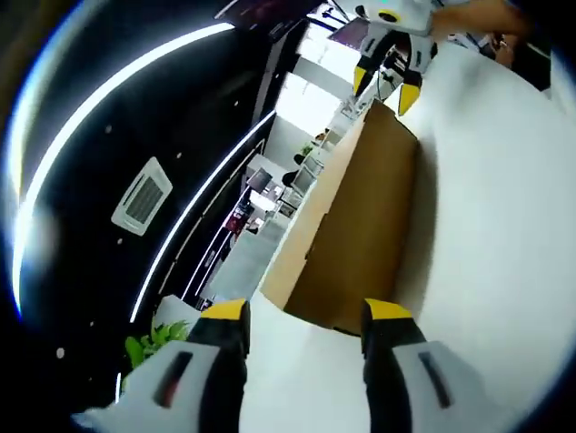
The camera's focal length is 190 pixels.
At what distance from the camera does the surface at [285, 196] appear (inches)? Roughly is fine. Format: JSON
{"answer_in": 157}
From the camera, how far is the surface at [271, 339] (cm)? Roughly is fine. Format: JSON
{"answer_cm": 37}
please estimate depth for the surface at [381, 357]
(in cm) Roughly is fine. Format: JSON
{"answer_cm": 5}
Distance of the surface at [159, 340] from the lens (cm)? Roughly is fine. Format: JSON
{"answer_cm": 38}
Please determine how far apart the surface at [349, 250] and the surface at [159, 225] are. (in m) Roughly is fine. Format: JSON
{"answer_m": 3.73}
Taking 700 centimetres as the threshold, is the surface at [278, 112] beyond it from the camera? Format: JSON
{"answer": false}
